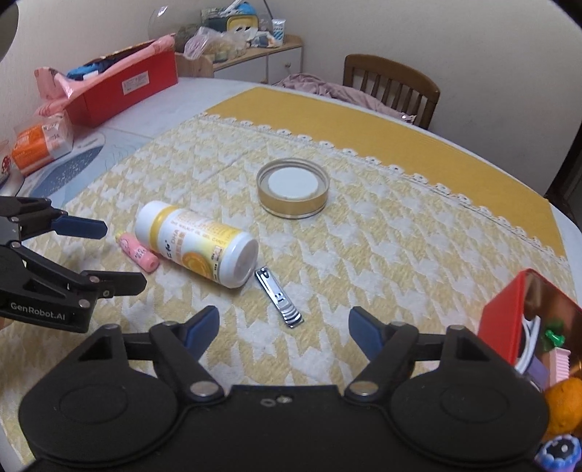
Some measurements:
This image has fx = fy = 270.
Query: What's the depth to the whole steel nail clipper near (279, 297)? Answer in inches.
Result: The whole steel nail clipper near (279, 297) appears at a camera distance of 8.3 inches.
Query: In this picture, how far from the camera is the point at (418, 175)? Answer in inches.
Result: From the lens, the point at (418, 175) is about 12.8 inches away.
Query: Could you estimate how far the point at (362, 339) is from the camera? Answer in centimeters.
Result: The point at (362, 339) appears at a camera distance of 11.4 centimeters.
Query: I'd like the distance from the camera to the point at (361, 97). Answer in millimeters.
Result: The z-distance from the camera to the point at (361, 97) is 848 millimeters.
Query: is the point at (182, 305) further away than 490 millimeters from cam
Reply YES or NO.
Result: NO
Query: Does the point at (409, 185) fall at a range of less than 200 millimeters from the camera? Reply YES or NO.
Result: NO
